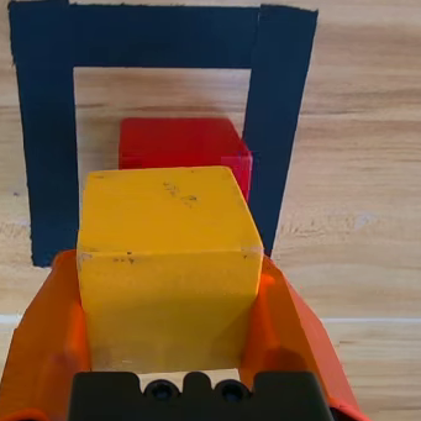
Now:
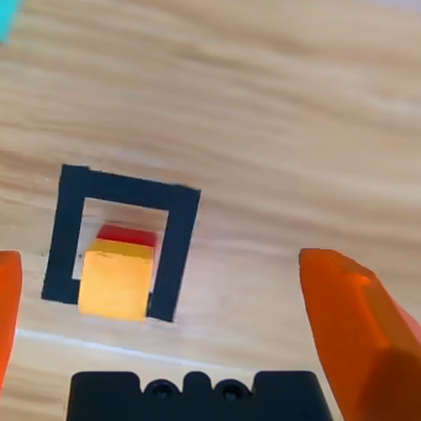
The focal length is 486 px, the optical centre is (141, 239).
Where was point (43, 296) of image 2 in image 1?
[36, 262]
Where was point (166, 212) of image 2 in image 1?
[245, 73]
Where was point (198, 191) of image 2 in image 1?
[312, 14]
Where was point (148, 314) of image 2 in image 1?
hidden
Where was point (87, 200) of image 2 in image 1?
[78, 74]
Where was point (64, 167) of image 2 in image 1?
[14, 7]
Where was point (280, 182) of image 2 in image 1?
out of view
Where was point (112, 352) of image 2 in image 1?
hidden
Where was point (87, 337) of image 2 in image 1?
hidden
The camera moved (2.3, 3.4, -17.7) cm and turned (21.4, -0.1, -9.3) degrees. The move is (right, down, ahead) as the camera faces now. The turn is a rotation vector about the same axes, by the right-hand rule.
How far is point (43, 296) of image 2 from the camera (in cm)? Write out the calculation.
In image 1: (36, 262)
Lens distortion: small
With the camera's turn undone = (36, 262) rotated by (-21.4, 0.1, 9.3) degrees = (10, 436)
Disparity in y = 436 - 296 = 140 px
Pixels from centre = 436 - 239 = 197 px
Depth = (focal length * move down - pixels from centre * move ahead) / disparity = (486 * 3.4 - 197 * (-17.7)) / 140 = (1652.4 - (-3486.9)) / 140 = 5139.3 / 140 = 36.7 cm
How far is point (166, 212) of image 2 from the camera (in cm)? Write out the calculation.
In image 1: (245, 73)
Lens distortion: small
With the camera's turn undone = (245, 73) rotated by (-21.4, 0.1, 9.3) degrees = (251, 278)
Disparity in x = 251 - 166 = 85 px
Pixels from centre = 251 - 141 = 110 px
Depth = (focal length * move right - pixels from centre * move ahead) / disparity = (486 * 2.3 - 110 * (-17.7)) / 85 = (1117.8 - (-1947)) / 85 = 3064.8 / 85 = 36.1 cm
